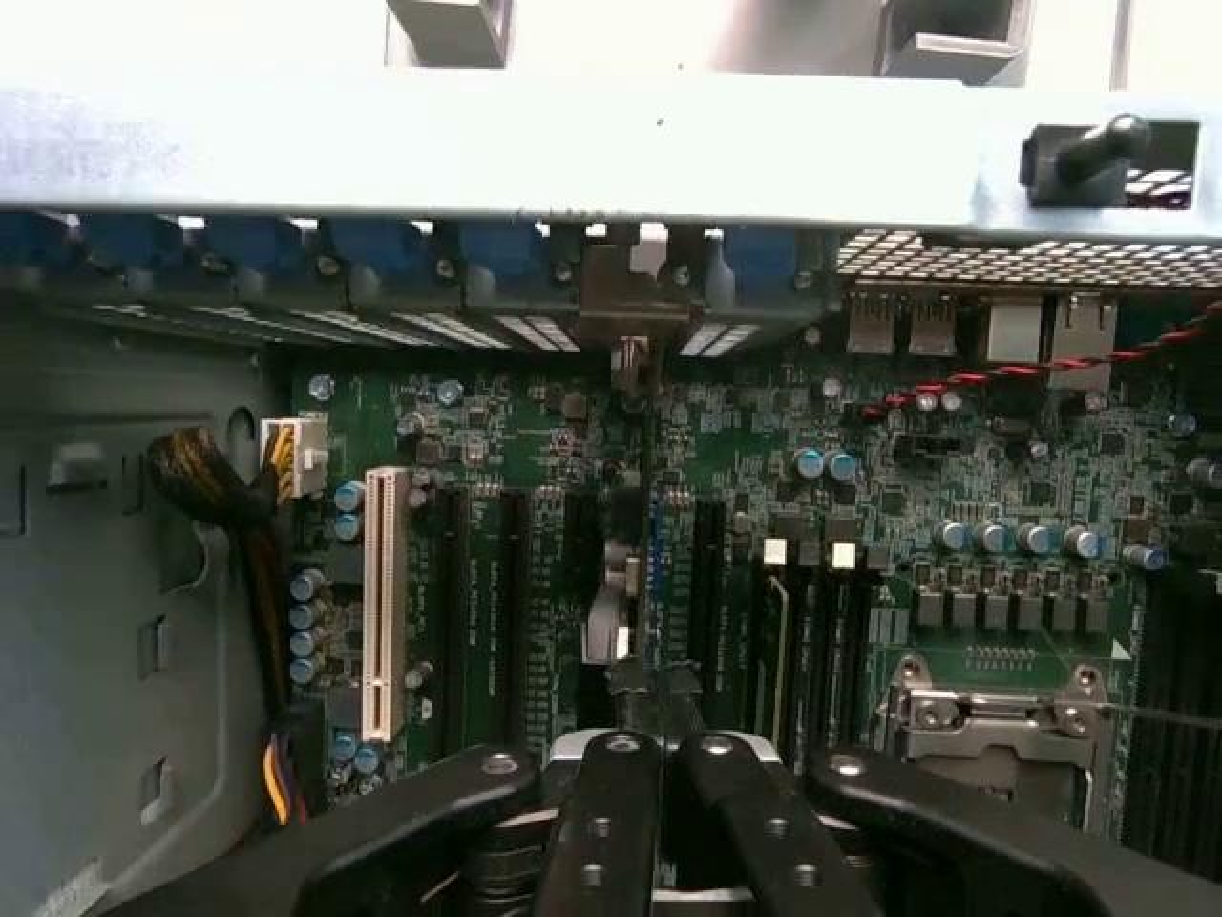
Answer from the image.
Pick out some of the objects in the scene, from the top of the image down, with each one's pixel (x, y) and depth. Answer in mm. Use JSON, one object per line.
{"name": "red black twisted wire", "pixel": [1194, 327], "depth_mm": 214}
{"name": "black cable bundle", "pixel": [188, 467], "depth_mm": 176}
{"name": "green motherboard", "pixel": [800, 543], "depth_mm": 222}

